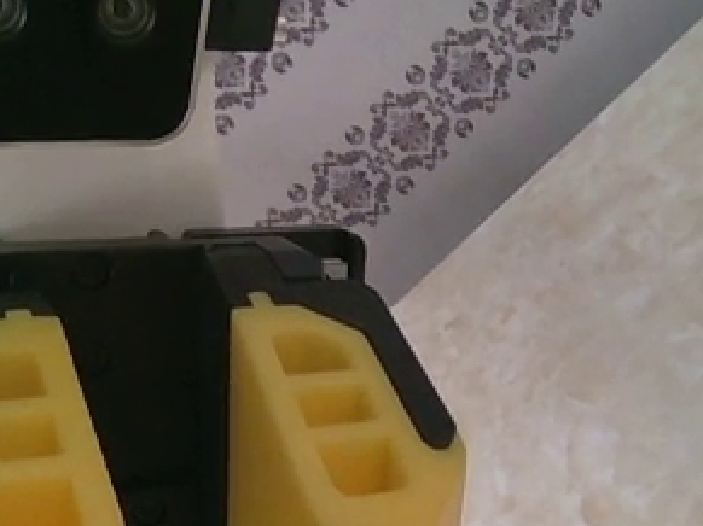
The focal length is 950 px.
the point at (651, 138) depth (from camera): 24.8 inches
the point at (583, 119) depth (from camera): 29.5 inches
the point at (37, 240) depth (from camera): 6.7 inches
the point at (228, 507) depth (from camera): 6.1 inches
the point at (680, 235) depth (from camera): 21.7 inches
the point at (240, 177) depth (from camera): 28.0 inches
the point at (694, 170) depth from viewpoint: 22.8 inches
